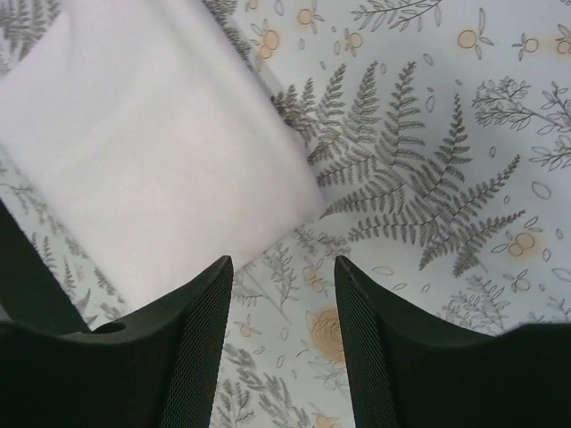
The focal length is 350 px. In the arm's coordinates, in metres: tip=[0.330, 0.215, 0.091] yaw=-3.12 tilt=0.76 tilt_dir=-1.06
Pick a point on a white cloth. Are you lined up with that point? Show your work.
White cloth: pixel (147, 135)
Spot straight below the gripper: (336, 222)
Error right in the picture ≈ -0.124 m
Error up in the picture ≈ 0.054 m
Picture right, in the arm's axes = (cos(yaw), sin(yaw)) = (cos(-3.12), sin(-3.12)) = (-1.000, -0.022)
Picture up, in the arm's axes = (-sin(yaw), cos(yaw)) = (0.022, -1.000)
Move = error right · picture right + error up · picture up = -0.124 · (-1.000, -0.022) + 0.054 · (0.022, -1.000) = (0.125, -0.051) m
Goal = tip + move = (0.330, 0.215) + (0.125, -0.051) = (0.455, 0.164) m
Length of the move = √(0.125² + (-0.051)²) = 0.135 m
Lined up (within 0.02 m)? 0.135 ≥ 0.02, so no
